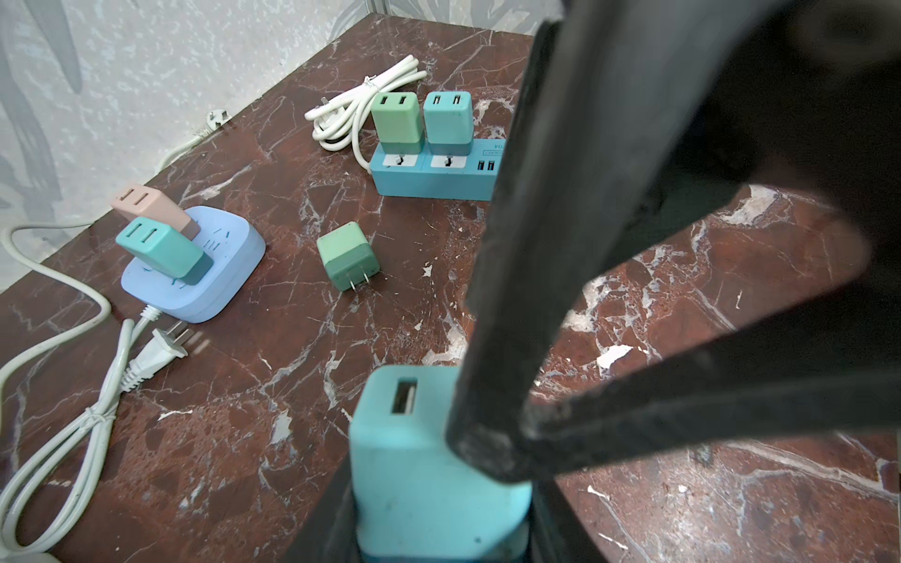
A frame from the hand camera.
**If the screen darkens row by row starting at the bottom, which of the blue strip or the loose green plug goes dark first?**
the loose green plug

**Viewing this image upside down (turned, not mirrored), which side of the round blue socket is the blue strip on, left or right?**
left

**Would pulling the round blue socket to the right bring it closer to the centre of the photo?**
yes

